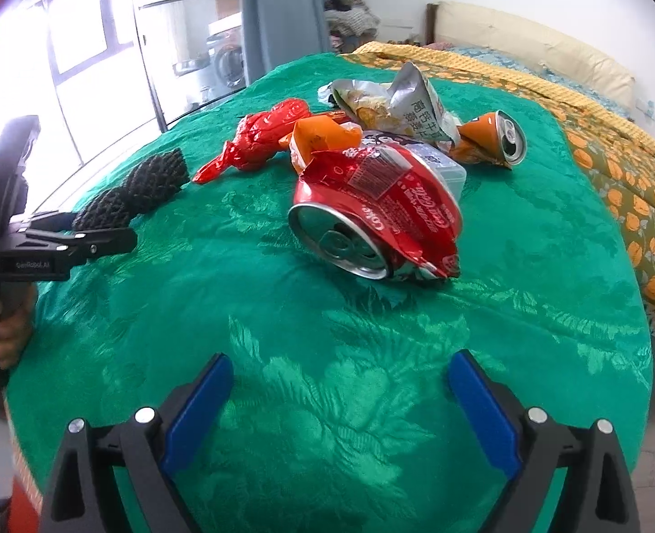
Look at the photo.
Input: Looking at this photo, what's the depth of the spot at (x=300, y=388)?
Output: Approximately 10.5 cm.
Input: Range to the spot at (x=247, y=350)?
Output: Approximately 11.7 cm.
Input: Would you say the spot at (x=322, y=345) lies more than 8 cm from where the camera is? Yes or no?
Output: Yes.
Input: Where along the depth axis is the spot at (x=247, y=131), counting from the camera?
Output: Approximately 21.7 cm.
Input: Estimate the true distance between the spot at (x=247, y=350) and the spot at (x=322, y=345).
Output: Approximately 3.4 cm.
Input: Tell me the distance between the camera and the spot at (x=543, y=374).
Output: Approximately 9.3 cm.
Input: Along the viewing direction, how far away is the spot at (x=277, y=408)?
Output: Approximately 9.9 cm.
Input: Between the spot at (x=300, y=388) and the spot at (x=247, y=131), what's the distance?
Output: Approximately 21.0 cm.
